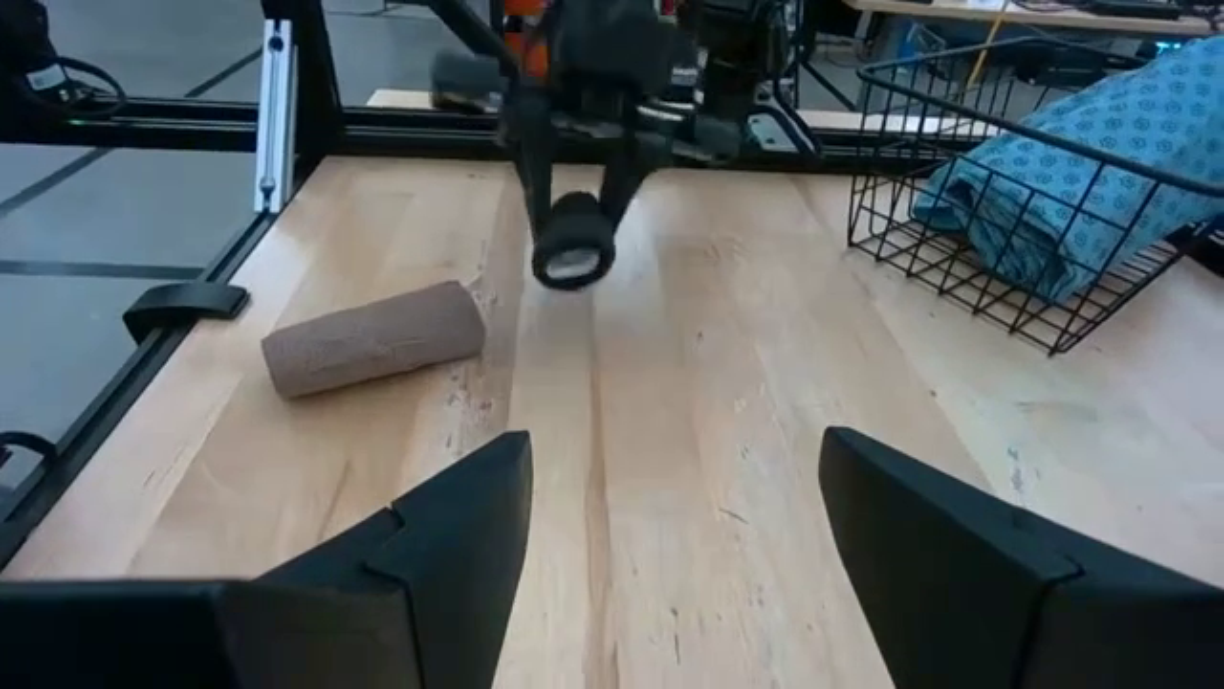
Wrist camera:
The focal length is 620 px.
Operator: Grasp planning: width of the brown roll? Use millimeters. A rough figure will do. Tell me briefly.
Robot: Something like 37 millimeters.
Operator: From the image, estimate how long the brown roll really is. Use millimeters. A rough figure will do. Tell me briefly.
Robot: Around 105 millimeters long.
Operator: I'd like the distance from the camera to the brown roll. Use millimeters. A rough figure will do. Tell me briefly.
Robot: Around 317 millimeters.
